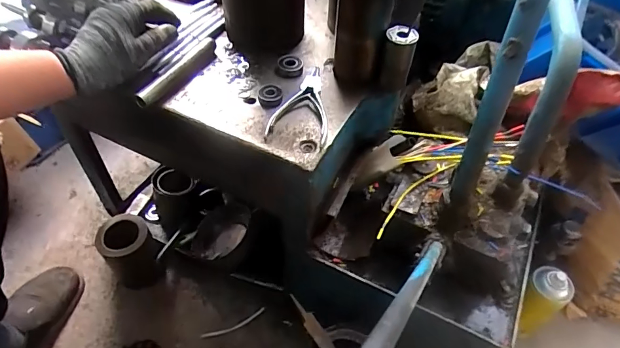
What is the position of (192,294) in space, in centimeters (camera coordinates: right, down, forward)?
(-22.8, 23.2, 83.4)

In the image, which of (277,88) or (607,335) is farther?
(607,335)

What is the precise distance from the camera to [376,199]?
0.644 meters

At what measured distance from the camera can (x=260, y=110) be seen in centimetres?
52.0

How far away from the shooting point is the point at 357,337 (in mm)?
638

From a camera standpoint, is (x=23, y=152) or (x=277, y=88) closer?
(x=277, y=88)

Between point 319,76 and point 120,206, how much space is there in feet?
1.815

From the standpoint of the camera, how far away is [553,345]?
77.3cm

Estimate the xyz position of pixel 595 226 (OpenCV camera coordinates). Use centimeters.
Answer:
(49.6, 9.1, 74.0)

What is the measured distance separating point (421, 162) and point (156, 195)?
58.7cm

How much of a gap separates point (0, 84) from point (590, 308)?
0.968m

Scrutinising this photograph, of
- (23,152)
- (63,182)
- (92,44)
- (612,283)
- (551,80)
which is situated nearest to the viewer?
(551,80)

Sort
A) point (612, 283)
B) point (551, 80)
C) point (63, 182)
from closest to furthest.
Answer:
point (551, 80)
point (612, 283)
point (63, 182)

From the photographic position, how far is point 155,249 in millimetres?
838

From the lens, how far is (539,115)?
45.8cm

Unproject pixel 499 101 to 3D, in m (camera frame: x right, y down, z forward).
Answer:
(0.185, -0.071, 0.413)

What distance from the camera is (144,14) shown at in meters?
0.528

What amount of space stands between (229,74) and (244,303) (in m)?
0.439

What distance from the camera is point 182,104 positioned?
53.9 centimetres

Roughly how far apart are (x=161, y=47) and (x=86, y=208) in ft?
1.832

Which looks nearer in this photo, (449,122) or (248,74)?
(248,74)

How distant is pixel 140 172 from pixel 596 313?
1008mm

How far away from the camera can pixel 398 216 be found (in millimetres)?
540
